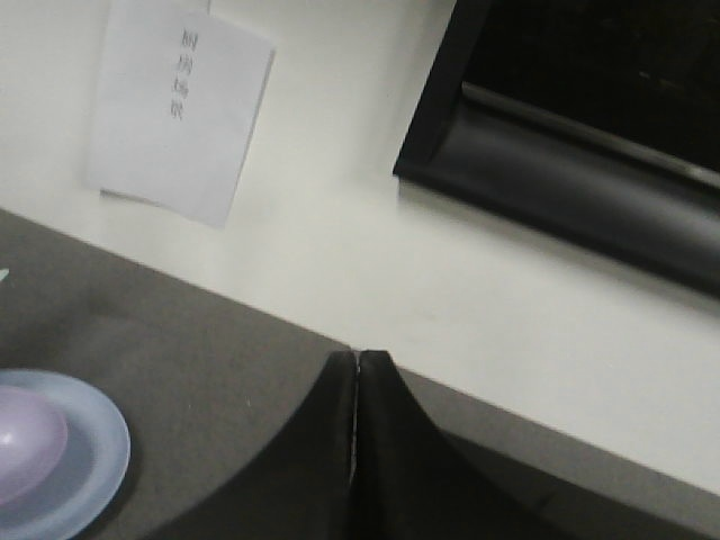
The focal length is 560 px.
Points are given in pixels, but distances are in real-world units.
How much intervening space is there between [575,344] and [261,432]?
0.442 metres

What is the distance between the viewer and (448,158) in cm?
66.3

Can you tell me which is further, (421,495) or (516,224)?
(516,224)

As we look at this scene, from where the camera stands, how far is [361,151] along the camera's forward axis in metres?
0.735

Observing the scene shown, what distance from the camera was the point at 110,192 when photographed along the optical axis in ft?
2.762

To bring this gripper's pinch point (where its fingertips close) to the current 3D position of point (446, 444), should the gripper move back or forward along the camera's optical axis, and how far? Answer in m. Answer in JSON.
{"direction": "back", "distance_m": 0.041}

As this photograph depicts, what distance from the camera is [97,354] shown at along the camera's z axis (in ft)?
2.297

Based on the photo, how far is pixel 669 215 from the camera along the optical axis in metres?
0.650

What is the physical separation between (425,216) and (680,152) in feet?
0.993

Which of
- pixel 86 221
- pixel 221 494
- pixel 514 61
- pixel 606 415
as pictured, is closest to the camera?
pixel 221 494

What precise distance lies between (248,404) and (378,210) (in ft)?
1.004

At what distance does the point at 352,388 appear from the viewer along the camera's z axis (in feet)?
0.318

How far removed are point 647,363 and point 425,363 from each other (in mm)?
306

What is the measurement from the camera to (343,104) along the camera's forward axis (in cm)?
71.4

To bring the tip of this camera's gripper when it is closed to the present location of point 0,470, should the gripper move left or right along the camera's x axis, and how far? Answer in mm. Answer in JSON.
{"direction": "left", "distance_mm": 332}

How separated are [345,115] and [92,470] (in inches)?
19.46

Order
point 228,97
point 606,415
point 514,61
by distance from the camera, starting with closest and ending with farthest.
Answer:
point 514,61
point 228,97
point 606,415

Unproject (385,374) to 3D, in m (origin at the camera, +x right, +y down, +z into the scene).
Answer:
(0.005, 0.023, 0.103)

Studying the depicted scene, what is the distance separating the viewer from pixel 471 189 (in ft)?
2.181

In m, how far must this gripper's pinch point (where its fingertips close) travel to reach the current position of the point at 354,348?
0.756

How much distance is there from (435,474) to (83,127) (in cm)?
86.6

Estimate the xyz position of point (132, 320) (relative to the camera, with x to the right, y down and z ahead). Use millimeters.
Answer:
(-313, 94, 771)

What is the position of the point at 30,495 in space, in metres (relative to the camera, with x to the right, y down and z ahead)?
(-0.301, 0.224, 0.514)

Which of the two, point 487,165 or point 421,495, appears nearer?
point 421,495

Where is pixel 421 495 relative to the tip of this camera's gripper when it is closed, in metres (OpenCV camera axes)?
(0.007, -0.001, -0.054)

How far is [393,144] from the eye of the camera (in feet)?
2.374

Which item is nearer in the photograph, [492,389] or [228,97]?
[228,97]
